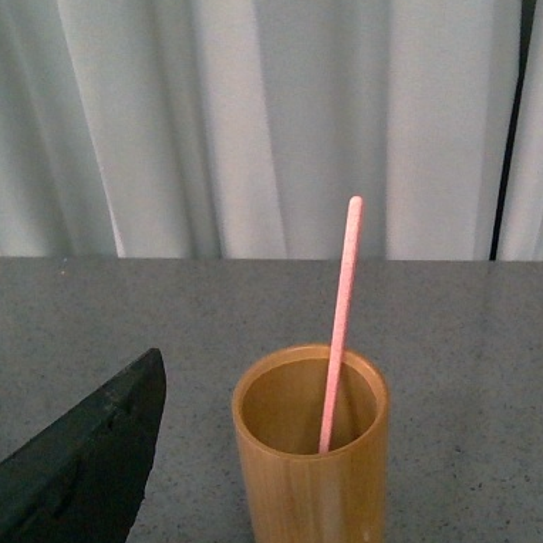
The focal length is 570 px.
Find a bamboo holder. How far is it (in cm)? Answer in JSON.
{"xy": [313, 503], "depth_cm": 27.9}
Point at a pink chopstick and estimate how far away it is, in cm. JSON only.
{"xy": [340, 319], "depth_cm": 30.9}
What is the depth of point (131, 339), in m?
0.550
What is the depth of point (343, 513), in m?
0.288
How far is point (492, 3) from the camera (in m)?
0.510
